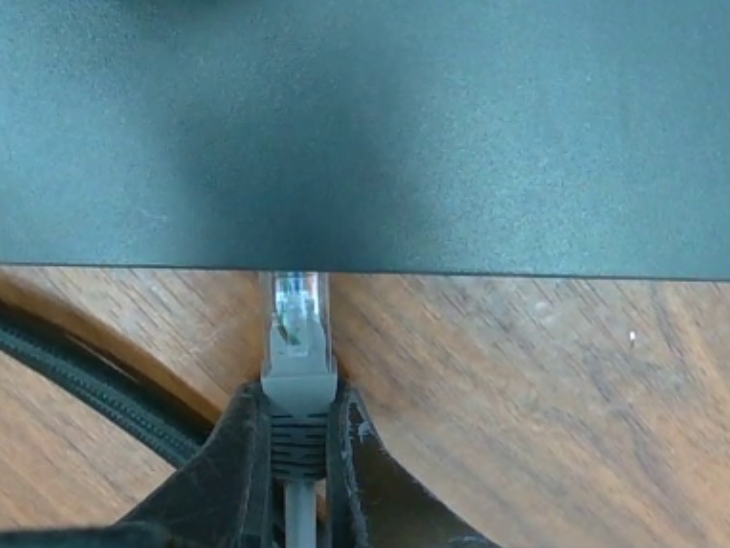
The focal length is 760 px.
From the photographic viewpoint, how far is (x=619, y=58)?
11.0 centimetres

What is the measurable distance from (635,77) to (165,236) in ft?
0.238

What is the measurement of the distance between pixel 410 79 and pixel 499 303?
53 millimetres

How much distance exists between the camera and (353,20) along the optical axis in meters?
0.107

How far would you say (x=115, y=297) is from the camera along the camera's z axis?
141 millimetres

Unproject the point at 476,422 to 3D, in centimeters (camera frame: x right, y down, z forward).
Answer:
(2.2, 3.0, 15.4)

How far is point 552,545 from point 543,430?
29 millimetres

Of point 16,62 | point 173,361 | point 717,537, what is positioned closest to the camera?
point 16,62

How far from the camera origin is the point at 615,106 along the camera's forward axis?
11.2 cm

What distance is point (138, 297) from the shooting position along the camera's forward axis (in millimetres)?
142

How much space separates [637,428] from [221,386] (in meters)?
0.085

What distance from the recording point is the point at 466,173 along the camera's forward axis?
0.375 ft

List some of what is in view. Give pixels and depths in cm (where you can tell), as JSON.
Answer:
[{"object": "clear-tipped plug", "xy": [297, 330]}, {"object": "flat black TP-LINK box", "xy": [445, 77], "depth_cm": 11.0}]

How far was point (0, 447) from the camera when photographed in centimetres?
15.0

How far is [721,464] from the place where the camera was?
160 mm

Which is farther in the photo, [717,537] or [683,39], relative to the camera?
[717,537]

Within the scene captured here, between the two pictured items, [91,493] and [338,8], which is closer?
[338,8]

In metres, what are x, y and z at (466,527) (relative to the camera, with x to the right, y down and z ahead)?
(0.011, 0.027, 0.081)
